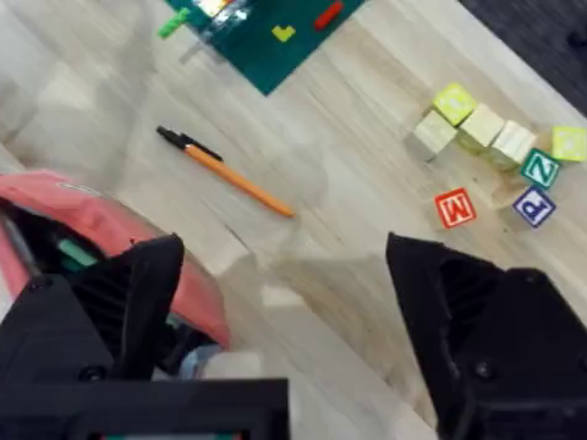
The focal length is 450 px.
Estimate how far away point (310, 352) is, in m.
0.395
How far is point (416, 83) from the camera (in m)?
0.429
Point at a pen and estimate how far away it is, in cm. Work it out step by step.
Pixel: (180, 141)
Edge pixels: (159, 127), (293, 214)
Apparent span = sqrt((293 - 159)^2 + (214 - 127)^2) = 160 px
Real span: about 14.6 cm
Depth = focal length * real span / apparent span = 450 * 14.6 / 160 = 41.1 cm
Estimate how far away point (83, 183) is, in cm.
40.6
